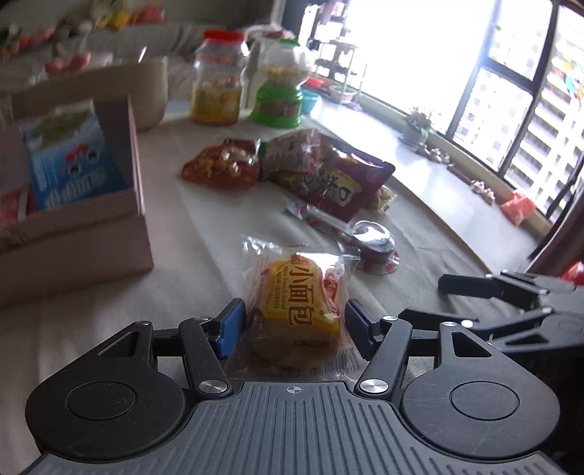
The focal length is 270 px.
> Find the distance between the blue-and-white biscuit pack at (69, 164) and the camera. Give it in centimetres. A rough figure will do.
18
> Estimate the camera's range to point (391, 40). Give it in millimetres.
2298
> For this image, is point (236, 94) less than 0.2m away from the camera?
no
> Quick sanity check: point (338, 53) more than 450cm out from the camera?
no
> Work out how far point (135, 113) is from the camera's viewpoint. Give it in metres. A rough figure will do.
0.29
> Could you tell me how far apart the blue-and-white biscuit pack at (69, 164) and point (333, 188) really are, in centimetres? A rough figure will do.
26
